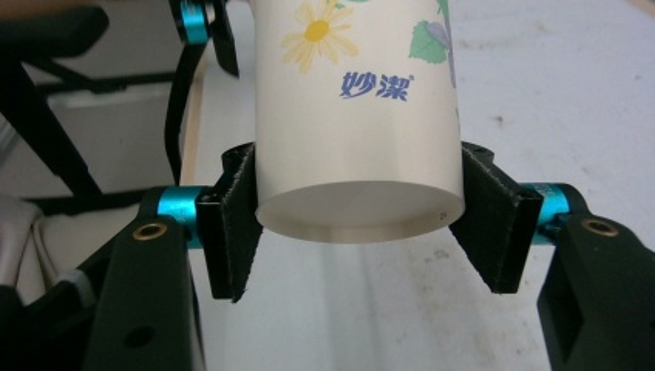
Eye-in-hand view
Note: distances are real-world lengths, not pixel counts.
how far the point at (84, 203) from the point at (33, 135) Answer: About 12.8 centimeters
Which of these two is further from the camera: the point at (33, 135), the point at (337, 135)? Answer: The point at (33, 135)
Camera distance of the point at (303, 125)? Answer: About 7.9 centimeters
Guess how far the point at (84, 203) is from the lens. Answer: About 54.1 centimeters
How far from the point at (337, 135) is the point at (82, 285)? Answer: About 6.2 centimeters
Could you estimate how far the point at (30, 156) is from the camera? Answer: About 124.2 centimeters
